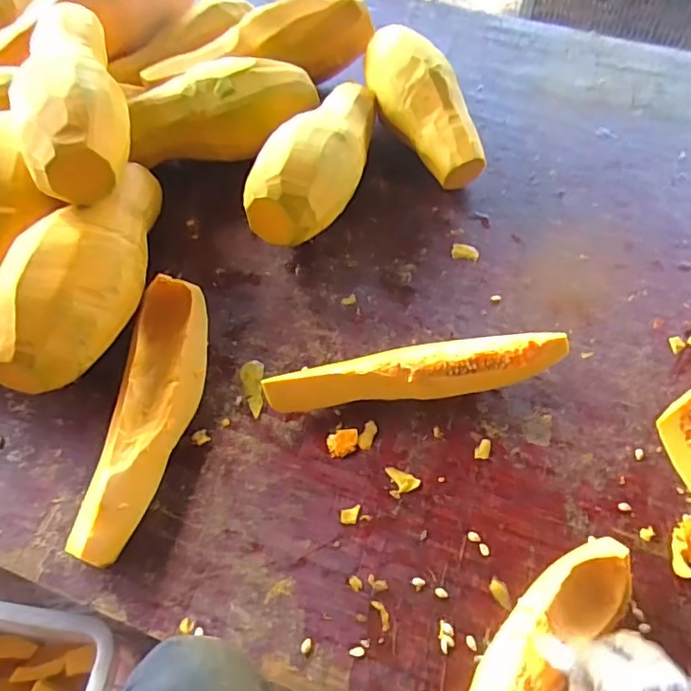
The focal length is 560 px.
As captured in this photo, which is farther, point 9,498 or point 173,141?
point 173,141

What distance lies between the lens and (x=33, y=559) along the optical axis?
52.6 centimetres

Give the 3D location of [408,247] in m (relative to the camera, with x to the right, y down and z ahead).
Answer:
(0.082, -0.128, 0.724)

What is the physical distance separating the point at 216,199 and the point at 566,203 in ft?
1.574

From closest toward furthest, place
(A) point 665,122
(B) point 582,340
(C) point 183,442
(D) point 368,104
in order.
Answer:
(C) point 183,442, (B) point 582,340, (D) point 368,104, (A) point 665,122

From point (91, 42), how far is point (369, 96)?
353 millimetres

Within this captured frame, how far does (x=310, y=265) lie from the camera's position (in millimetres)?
706

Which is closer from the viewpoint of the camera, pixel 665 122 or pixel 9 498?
pixel 9 498

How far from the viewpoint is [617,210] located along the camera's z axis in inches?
29.96

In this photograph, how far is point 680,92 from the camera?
2.822 ft

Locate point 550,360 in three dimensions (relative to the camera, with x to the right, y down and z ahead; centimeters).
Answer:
(21.7, 1.6, 58.9)

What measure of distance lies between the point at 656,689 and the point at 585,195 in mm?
616

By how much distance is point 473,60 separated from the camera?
89.4cm

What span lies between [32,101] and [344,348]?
407 millimetres

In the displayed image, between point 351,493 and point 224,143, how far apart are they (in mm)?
485

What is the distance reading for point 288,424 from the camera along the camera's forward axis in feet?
1.983

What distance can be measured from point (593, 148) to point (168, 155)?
1.983ft

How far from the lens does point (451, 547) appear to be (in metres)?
0.536

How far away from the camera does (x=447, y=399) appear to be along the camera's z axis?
616mm

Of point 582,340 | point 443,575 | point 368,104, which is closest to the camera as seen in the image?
point 443,575

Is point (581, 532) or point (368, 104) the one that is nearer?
point (581, 532)

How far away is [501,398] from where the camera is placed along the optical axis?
613 millimetres

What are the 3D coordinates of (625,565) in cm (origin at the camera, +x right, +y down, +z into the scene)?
(24.2, 19.0, 48.1)
